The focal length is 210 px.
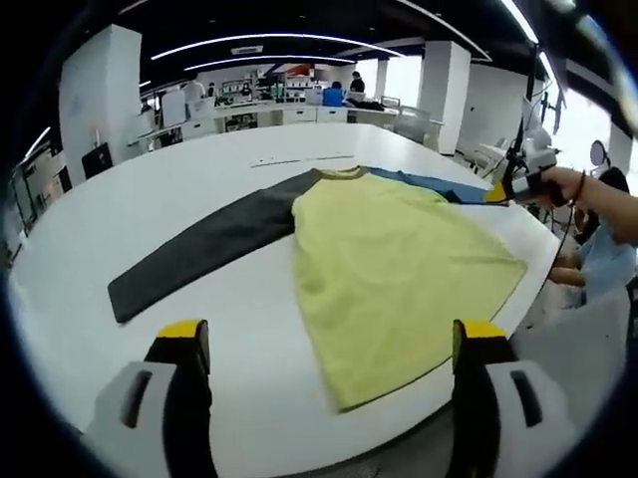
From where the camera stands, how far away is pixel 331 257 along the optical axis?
0.261m

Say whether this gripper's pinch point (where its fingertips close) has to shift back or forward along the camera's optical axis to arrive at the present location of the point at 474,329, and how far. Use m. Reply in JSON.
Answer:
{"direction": "back", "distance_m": 0.048}

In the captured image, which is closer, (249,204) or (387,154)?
(249,204)

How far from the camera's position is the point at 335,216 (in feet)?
1.055

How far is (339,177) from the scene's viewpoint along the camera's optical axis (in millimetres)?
436

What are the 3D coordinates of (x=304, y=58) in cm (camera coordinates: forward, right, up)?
(455.7, -70.3, 527.1)

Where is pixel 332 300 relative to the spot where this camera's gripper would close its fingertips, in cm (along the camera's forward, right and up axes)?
(8.9, 0.7, -1.6)

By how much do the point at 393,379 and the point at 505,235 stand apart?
387mm

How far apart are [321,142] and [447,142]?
164.60 inches

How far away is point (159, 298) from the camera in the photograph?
189 mm

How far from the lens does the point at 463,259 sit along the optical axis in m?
0.269

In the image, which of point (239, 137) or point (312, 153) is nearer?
point (312, 153)

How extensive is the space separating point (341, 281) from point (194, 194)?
0.372 m

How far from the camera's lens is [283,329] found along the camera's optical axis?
0.185 meters

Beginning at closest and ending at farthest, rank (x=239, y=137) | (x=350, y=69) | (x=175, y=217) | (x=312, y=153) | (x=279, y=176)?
(x=175, y=217)
(x=279, y=176)
(x=312, y=153)
(x=239, y=137)
(x=350, y=69)

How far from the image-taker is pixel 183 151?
0.679m

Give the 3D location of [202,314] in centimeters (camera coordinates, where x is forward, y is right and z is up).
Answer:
(18.7, -13.5, -8.4)

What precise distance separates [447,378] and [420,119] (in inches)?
120.91

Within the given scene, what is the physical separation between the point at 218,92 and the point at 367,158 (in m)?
6.293

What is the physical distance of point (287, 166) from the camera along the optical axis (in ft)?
1.637

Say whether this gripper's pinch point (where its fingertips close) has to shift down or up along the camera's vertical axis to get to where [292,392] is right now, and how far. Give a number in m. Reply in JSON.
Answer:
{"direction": "down", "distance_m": 0.078}

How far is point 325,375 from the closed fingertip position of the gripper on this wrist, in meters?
0.073

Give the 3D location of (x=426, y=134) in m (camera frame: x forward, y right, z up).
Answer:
(2.398, 1.325, 1.371)

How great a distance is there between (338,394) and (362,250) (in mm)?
180

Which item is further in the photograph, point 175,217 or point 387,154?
point 387,154

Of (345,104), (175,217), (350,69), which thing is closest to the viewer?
(175,217)

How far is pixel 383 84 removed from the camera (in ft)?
15.595
